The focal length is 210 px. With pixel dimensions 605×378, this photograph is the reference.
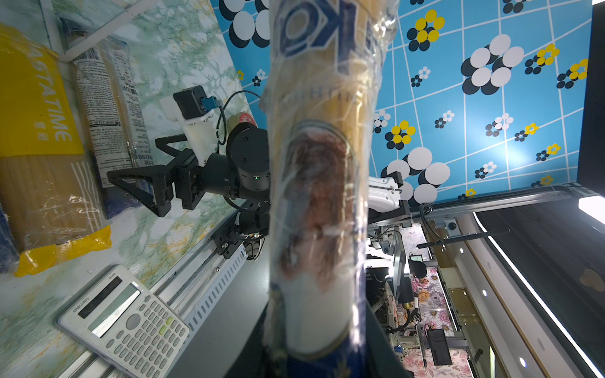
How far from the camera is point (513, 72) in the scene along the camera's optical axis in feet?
1.92

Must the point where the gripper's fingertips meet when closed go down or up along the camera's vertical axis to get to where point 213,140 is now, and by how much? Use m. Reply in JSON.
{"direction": "up", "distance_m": 0.097}

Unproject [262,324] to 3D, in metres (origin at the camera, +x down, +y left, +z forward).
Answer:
(0.044, 0.017, 0.067)

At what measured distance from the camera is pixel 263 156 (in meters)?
0.24

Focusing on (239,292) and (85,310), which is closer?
(85,310)

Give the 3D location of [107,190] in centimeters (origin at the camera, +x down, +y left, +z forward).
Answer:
(2.1, 30.4, 30.6)

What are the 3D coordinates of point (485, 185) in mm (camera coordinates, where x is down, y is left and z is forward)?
(34, -567, 710)

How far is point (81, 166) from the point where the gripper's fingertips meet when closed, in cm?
36.3

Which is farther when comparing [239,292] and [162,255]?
[239,292]

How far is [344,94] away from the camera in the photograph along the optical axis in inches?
2.49

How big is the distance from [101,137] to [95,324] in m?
0.23

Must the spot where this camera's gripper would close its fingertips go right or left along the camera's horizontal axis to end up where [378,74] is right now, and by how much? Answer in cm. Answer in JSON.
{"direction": "right", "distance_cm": 2.3}

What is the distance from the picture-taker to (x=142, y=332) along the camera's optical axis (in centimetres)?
31.3

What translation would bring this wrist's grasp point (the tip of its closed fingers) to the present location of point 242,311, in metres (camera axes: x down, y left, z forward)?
(0.264, 0.182, 0.429)

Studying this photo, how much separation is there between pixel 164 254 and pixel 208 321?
0.16 meters

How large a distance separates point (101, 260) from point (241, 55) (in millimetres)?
670

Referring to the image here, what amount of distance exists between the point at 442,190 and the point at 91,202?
2.882 ft

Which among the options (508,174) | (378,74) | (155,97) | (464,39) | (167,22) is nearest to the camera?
(378,74)

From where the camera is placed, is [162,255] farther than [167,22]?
No

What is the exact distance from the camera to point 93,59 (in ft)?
1.02

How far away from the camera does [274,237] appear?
64mm

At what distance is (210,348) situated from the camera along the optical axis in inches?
16.71

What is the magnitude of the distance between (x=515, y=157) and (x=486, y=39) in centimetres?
34.5

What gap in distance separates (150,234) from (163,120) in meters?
0.21

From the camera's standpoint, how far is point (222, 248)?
495 millimetres

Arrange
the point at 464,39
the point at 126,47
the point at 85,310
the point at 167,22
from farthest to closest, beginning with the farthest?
the point at 464,39 > the point at 167,22 > the point at 126,47 > the point at 85,310

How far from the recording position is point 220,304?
0.47 meters
